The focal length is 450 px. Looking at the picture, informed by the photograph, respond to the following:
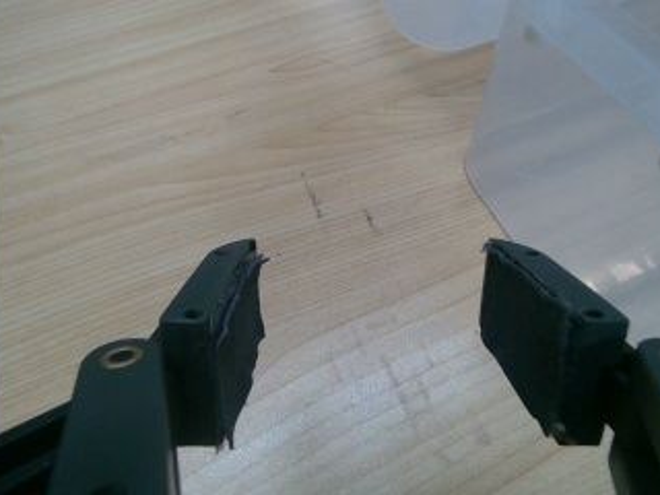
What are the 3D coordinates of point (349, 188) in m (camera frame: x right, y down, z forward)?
(0.009, -0.029, 0.218)

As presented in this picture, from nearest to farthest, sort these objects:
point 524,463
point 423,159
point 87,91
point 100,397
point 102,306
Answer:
point 100,397, point 524,463, point 102,306, point 423,159, point 87,91

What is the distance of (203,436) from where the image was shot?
7.4 centimetres

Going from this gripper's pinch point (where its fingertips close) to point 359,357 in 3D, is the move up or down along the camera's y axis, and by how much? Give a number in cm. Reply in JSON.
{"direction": "down", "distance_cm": 3.6}

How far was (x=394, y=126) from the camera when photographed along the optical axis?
0.237 metres

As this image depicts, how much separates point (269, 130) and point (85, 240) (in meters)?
0.106

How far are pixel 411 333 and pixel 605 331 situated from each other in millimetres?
113

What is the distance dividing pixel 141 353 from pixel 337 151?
179 mm

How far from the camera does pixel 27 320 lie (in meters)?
0.190

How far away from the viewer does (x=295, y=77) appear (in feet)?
0.854

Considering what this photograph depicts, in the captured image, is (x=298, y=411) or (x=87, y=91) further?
(x=87, y=91)

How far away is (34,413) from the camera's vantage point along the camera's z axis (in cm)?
17.0

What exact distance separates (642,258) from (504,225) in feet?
0.214

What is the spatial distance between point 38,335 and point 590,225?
0.721 feet

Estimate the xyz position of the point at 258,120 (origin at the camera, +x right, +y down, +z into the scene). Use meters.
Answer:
(-0.039, -0.069, 0.244)

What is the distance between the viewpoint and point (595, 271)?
0.161m

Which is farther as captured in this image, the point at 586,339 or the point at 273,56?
the point at 273,56

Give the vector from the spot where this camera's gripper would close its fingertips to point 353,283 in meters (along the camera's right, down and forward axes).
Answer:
(0.001, 0.008, 0.079)

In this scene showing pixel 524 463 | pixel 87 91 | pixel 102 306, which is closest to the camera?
pixel 524 463

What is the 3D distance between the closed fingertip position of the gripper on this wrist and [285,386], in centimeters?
7.9

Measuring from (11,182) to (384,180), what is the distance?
0.631 feet

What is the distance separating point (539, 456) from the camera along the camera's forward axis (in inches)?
6.12

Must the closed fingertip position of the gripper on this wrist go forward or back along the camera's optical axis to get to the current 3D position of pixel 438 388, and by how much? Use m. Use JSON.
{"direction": "forward", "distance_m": 0.055}

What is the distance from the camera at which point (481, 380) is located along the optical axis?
17.0 centimetres

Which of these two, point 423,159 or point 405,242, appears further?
point 423,159

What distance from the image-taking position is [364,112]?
24.3cm

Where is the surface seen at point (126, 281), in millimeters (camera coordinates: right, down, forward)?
(-90, 15, 198)
